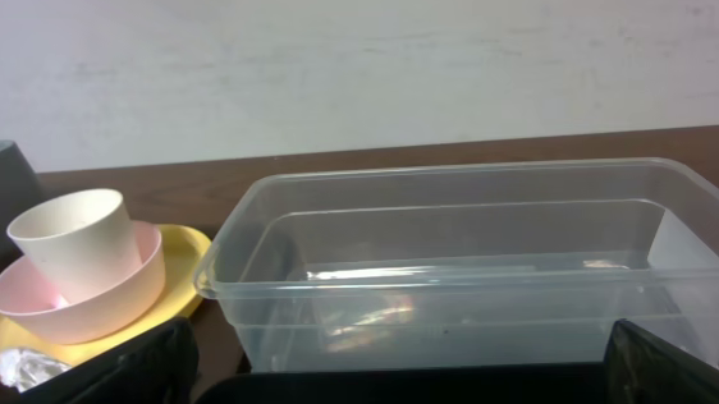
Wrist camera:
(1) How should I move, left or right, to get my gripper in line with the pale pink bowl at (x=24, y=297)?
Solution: left
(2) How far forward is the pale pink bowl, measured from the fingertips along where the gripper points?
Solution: 17.8 centimetres
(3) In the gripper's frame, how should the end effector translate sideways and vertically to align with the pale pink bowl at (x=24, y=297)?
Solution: 28.0 centimetres left and 12.1 centimetres down
